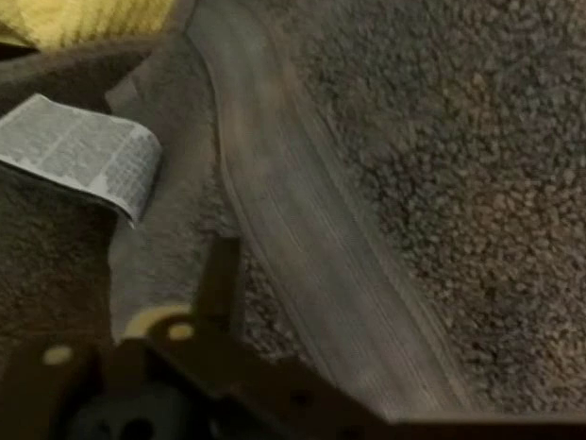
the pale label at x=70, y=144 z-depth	0.262m
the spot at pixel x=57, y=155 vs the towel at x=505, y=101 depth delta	0.062m
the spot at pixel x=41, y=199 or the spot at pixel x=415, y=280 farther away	The spot at pixel x=41, y=199
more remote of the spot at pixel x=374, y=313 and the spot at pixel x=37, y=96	The spot at pixel x=37, y=96
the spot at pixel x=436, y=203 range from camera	0.204m
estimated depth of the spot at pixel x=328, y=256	0.214m
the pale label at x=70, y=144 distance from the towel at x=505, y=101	0.159m
